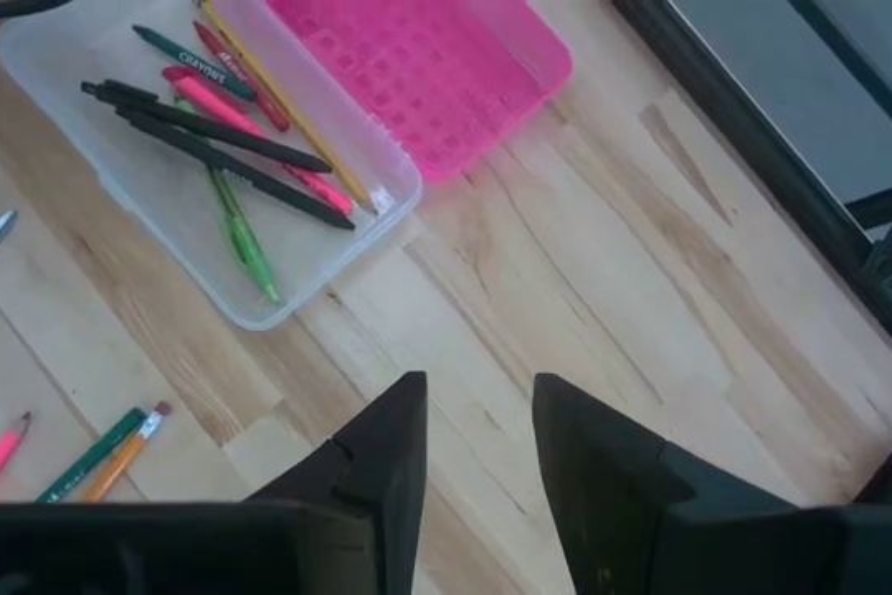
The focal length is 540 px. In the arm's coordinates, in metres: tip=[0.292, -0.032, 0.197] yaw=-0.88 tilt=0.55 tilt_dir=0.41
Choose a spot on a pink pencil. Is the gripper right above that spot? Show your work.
Pink pencil: pixel (9, 440)
Spot straight below the gripper: (388, 394)
Error right in the image ≈ -0.199 m
Error up in the image ≈ -0.025 m
Image right, in the arm's axes = (cos(yaw), sin(yaw)) = (cos(-0.88), sin(-0.88)) = (0.637, -0.771)
Image up, in the arm's axes = (-sin(yaw), cos(yaw)) = (0.771, 0.637)
Move = error right × image right + error up × image up = -0.199 × (0.637, -0.771) + (-0.025) × (0.771, 0.637) = (-0.146, 0.138) m
Target = tip + move = (0.292, -0.032) + (-0.146, 0.138) = (0.146, 0.106) m
Distance to move = √((-0.146)² + 0.138²) = 0.201 m
Lined up (within 0.02 m)? 0.201 ≥ 0.02, so no
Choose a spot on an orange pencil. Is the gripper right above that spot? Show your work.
Orange pencil: pixel (134, 445)
Spot straight below the gripper: (388, 394)
Error right in the image ≈ -0.137 m
Error up in the image ≈ -0.028 m
Image right, in the arm's axes = (cos(yaw), sin(yaw)) = (cos(-0.88), sin(-0.88)) = (0.637, -0.771)
Image up, in the arm's axes = (-sin(yaw), cos(yaw)) = (0.771, 0.637)
Move = error right × image right + error up × image up = -0.137 × (0.637, -0.771) + (-0.028) × (0.771, 0.637) = (-0.109, 0.088) m
Target = tip + move = (0.292, -0.032) + (-0.109, 0.088) = (0.183, 0.056) m
Distance to move = √((-0.109)² + 0.088²) = 0.140 m
Lined up (within 0.02 m)? 0.140 ≥ 0.02, so no
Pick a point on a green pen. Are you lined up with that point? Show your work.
Green pen: pixel (240, 233)
Spot straight below the gripper: (388, 394)
Error right in the image ≈ -0.088 m
Error up in the image ≈ 0.091 m
Image right, in the arm's axes = (cos(yaw), sin(yaw)) = (cos(-0.88), sin(-0.88)) = (0.637, -0.771)
Image up, in the arm's axes = (-sin(yaw), cos(yaw)) = (0.771, 0.637)
Move = error right × image right + error up × image up = -0.088 × (0.637, -0.771) + 0.091 × (0.771, 0.637) = (0.014, 0.126) m
Target = tip + move = (0.292, -0.032) + (0.014, 0.126) = (0.306, 0.094) m
Distance to move = √(0.014² + 0.126²) = 0.127 m
Lined up (within 0.02 m)? 0.127 ≥ 0.02, so no
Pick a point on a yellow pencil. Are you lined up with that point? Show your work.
Yellow pencil: pixel (248, 57)
Spot straight below the gripper: (388, 394)
Error right in the image ≈ -0.091 m
Error up in the image ≈ 0.204 m
Image right, in the arm's axes = (cos(yaw), sin(yaw)) = (cos(-0.88), sin(-0.88)) = (0.637, -0.771)
Image up, in the arm's axes = (-sin(yaw), cos(yaw)) = (0.771, 0.637)
Move = error right × image right + error up × image up = -0.091 × (0.637, -0.771) + 0.204 × (0.771, 0.637) = (0.099, 0.200) m
Target = tip + move = (0.292, -0.032) + (0.099, 0.200) = (0.391, 0.168) m
Distance to move = √(0.099² + 0.200²) = 0.223 m
Lined up (within 0.02 m)? 0.223 ≥ 0.02, so no
